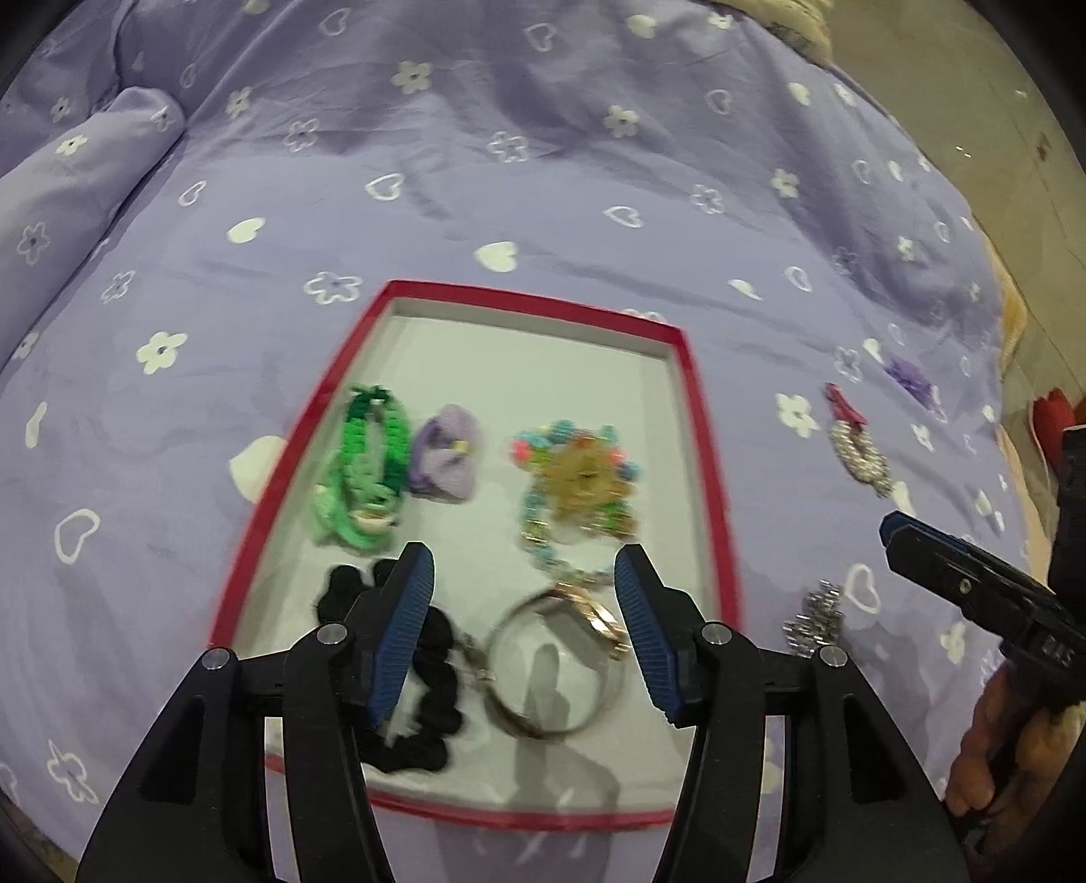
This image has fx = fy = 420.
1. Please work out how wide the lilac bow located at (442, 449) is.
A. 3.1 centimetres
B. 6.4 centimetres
A
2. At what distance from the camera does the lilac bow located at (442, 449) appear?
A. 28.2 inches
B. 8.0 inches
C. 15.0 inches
B
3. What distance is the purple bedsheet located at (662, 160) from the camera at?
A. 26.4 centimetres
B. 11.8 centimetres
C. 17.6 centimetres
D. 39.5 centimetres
D
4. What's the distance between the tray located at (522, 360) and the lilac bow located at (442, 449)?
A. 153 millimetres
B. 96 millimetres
B
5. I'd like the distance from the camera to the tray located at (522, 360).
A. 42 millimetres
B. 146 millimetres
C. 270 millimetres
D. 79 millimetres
C
